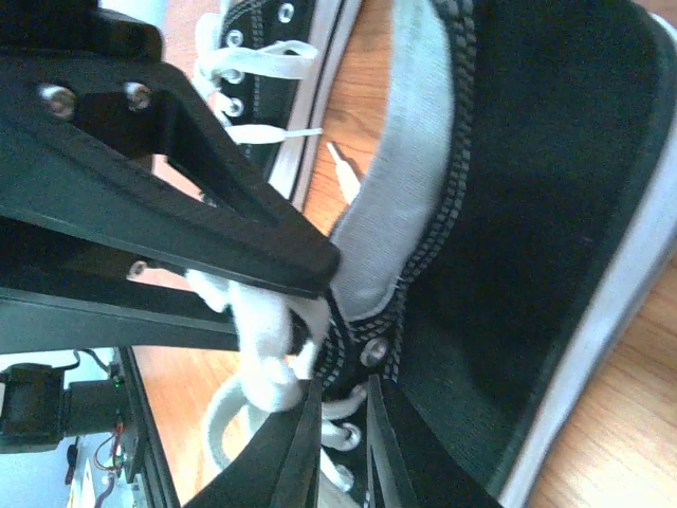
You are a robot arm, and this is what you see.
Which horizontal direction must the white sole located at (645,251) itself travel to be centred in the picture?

left

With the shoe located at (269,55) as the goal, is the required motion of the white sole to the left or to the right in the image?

left

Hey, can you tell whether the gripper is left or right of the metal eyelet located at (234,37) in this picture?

right

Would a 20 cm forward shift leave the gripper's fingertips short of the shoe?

nope

